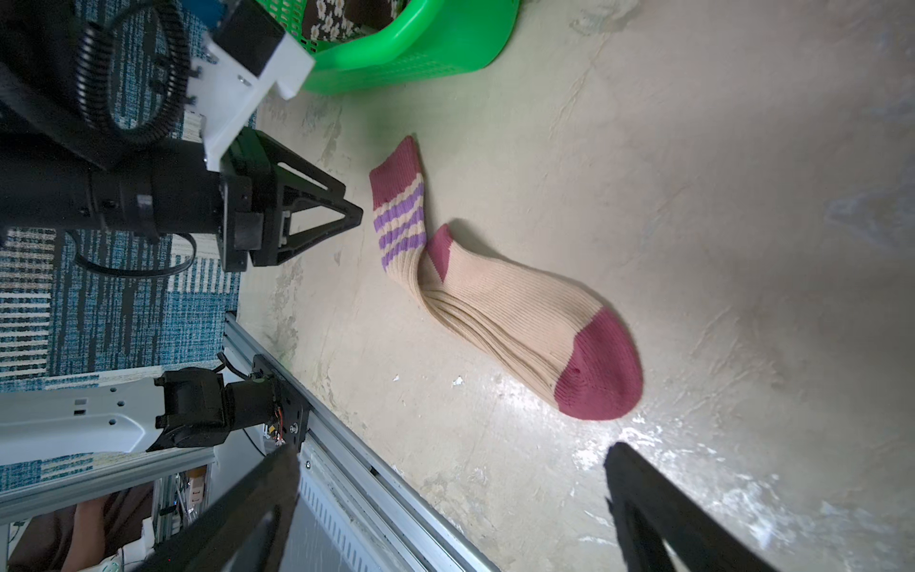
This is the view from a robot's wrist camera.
[request] To get my fingers lined up with the sock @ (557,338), which way and how far do I move sideways?
(1) right by 6.9 centimeters
(2) left by 6.9 centimeters
[reply] 1
[request] Please estimate the fingertips' distance from the green basket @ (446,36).
(1) 23.1 centimeters
(2) 13.6 centimeters
[reply] 1
[request] if the hand moves 5 centimeters straight ahead, does it still fall short of the sock
(1) No
(2) Yes
[reply] 2
